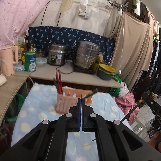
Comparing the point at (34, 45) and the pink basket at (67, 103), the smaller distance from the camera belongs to the pink basket at (67, 103).
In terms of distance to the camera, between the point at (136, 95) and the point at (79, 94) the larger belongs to the point at (136, 95).
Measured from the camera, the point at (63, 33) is 93.9 cm away.
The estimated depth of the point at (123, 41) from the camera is 96.1 cm.
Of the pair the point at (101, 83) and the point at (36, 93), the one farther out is the point at (101, 83).
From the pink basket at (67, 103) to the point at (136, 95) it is 120.1 cm.
